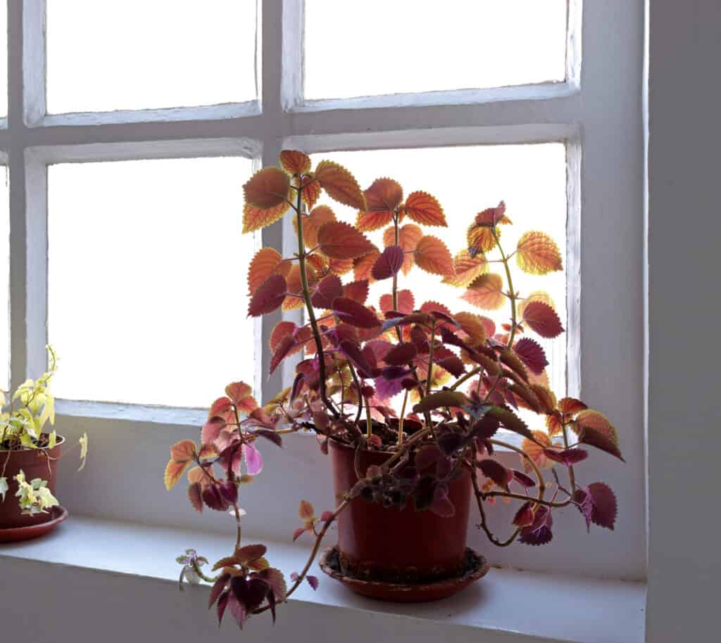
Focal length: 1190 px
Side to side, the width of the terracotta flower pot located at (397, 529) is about 143 mm.
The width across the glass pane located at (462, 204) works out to 319 mm.
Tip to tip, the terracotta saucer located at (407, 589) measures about 161 mm.
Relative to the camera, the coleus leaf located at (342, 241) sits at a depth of 1147 mm.
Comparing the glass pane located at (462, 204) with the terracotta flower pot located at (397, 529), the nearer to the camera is the terracotta flower pot.
